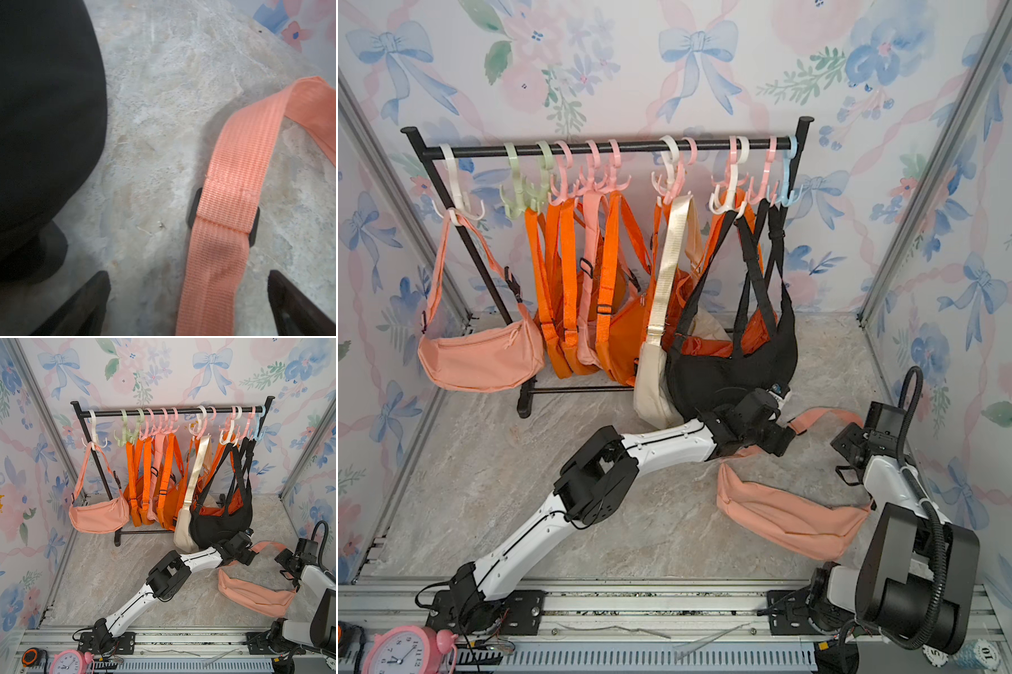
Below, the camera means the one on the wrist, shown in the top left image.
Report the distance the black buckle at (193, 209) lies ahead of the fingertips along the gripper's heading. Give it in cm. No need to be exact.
5 centimeters

